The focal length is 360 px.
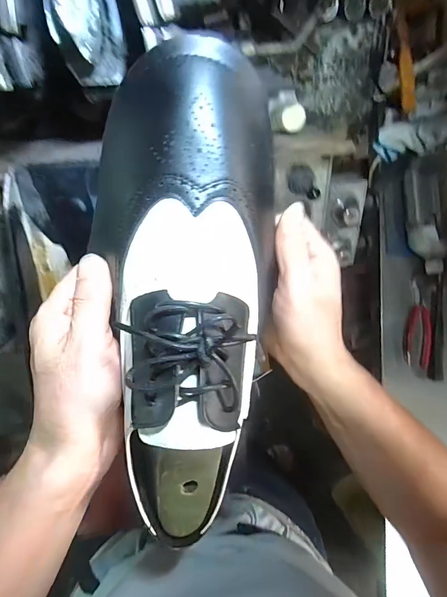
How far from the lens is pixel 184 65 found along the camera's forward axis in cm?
18.6

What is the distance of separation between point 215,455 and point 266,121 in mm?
199

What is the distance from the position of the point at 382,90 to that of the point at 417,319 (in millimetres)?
486

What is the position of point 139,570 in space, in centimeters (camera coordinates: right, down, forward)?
(-7.3, 23.7, 31.0)

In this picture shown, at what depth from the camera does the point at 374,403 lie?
282 millimetres

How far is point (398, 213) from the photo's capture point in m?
0.742

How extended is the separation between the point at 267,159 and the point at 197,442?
17.0cm

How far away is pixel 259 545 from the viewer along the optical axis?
0.354m

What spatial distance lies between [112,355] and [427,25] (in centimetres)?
100.2

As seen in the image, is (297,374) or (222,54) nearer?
(222,54)

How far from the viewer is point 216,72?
189 millimetres

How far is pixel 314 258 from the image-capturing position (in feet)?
0.830

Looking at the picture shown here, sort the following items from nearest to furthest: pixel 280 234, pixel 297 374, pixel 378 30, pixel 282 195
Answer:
pixel 280 234, pixel 297 374, pixel 282 195, pixel 378 30

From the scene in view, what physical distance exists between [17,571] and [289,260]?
0.263 meters

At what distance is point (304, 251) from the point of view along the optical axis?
0.247 m

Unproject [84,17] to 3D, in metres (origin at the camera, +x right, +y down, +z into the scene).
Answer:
(-0.119, -0.241, 0.305)

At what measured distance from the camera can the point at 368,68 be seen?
734 mm

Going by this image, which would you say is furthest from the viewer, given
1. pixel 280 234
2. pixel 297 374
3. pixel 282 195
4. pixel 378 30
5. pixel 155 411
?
pixel 378 30

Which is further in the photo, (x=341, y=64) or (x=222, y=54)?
(x=341, y=64)

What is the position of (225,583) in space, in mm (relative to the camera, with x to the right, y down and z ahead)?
(2, 239, 298)

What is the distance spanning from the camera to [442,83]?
69.5cm

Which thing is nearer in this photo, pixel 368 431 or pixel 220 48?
pixel 220 48

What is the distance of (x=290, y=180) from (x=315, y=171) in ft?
0.159
